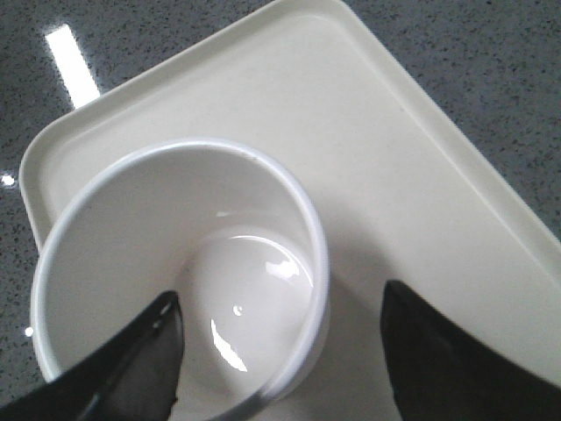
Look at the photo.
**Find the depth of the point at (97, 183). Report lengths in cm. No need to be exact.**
16 centimeters.

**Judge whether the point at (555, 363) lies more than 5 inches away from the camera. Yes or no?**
Yes.

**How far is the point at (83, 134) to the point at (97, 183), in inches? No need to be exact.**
5 inches.

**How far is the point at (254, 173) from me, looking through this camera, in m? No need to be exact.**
0.16 meters.

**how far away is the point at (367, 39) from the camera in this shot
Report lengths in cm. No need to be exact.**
26 centimeters.

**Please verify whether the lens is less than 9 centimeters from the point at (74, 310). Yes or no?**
No.

